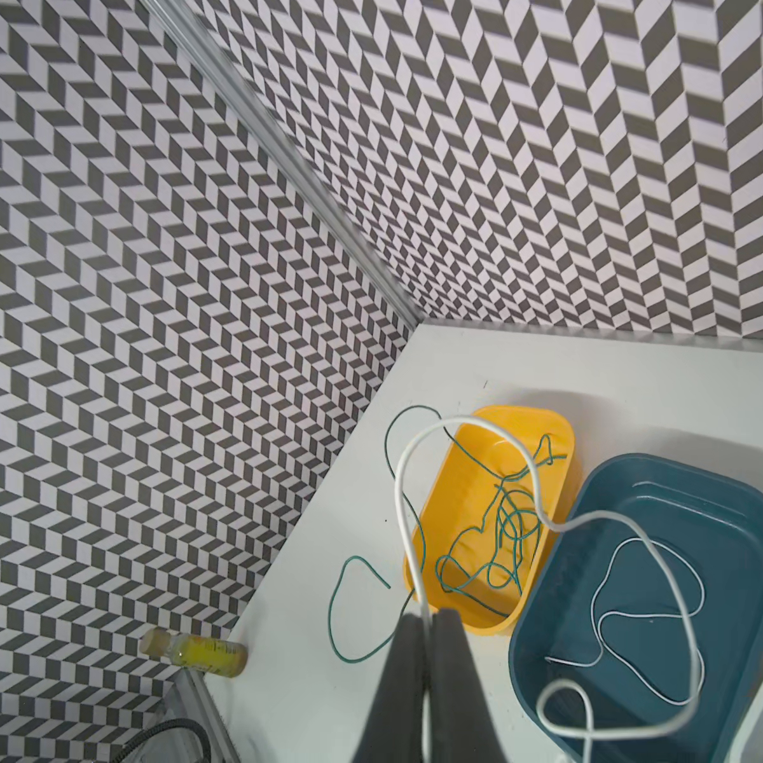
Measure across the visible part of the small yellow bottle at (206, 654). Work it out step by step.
True span ≈ 15.9 cm
Opposite edges: (141, 640), (245, 663)
Apparent span = √((245 − 141)² + (663 − 640)²) = 107 px
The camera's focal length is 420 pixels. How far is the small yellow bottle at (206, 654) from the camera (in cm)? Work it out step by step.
Depth = focal length × true span / apparent span = 420 × 15.9 / 107 = 62.4 cm
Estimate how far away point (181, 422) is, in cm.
67.6
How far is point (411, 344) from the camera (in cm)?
88.3
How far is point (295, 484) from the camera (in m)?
0.830
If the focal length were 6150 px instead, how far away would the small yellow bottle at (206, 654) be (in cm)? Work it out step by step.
Depth = focal length × true span / apparent span = 6150 × 15.9 / 107 = 913.9 cm
